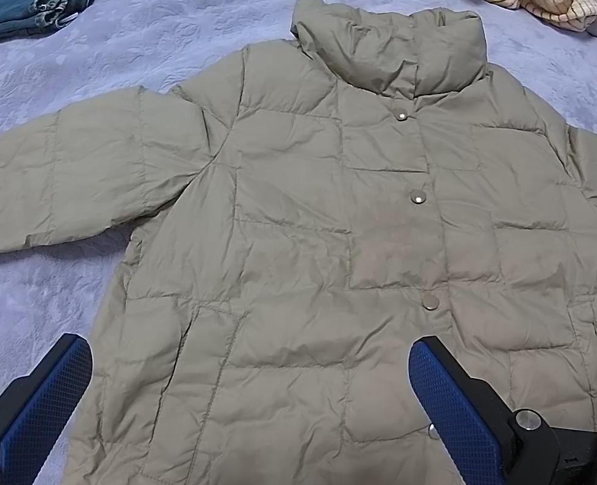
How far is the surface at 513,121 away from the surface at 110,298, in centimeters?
It's about 45.2 cm.
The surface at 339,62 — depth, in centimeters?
That's 37.0 cm.
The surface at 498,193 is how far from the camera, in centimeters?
34.1 cm from the camera.
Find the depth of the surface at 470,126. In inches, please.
It's about 14.9 in away.
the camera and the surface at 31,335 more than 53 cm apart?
no
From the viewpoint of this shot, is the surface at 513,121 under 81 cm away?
yes
